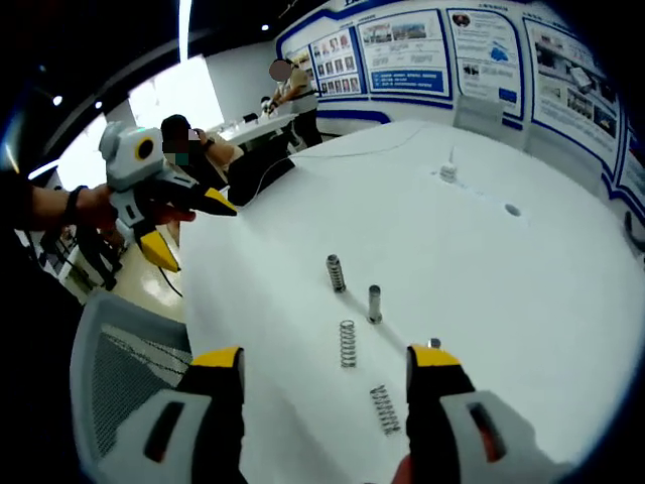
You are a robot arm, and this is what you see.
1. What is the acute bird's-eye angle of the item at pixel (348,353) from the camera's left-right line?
87°.
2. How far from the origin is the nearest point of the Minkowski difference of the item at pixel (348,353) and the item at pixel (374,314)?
0.7 inches.
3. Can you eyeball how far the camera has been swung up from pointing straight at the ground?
49°.
